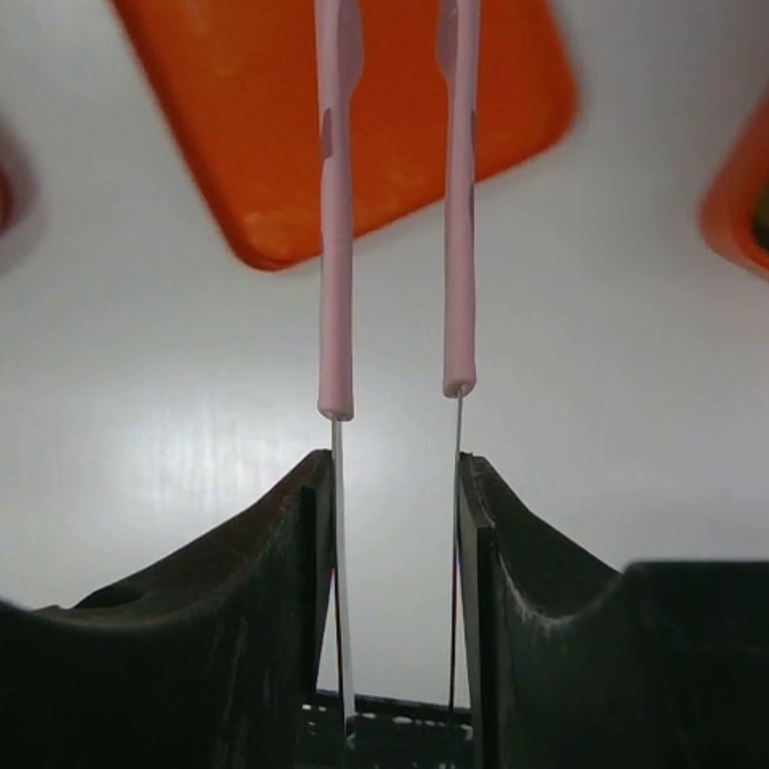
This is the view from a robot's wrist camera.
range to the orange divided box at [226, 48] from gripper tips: 276 millimetres.
